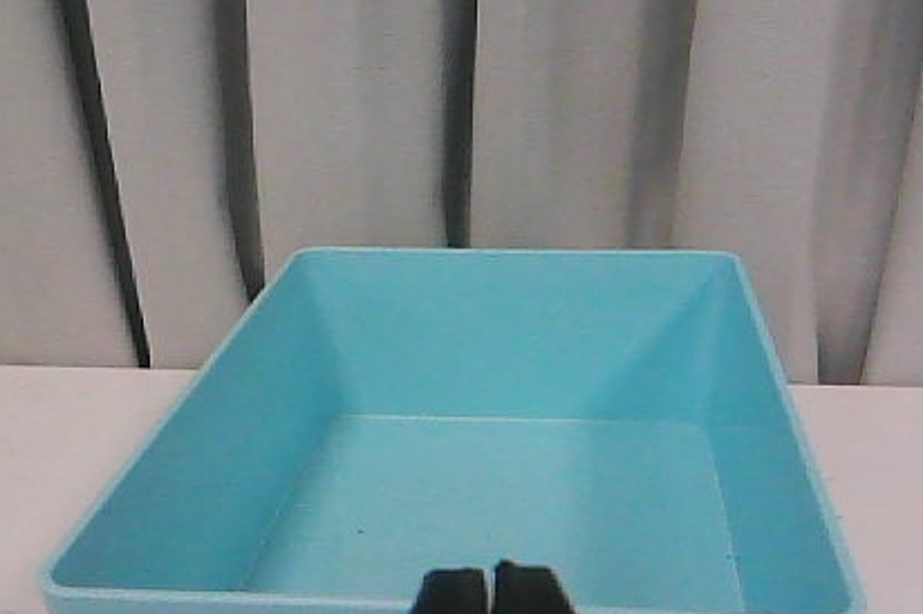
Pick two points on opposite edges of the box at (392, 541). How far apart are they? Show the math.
Real size ≈ 24.0 cm
Edges: (73, 538), (841, 546)
Apparent size = sqrt((841 - 73)^2 + (546 - 538)^2) = 768 px
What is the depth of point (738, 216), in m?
0.642
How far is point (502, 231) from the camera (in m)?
0.656
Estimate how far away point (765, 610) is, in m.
0.434
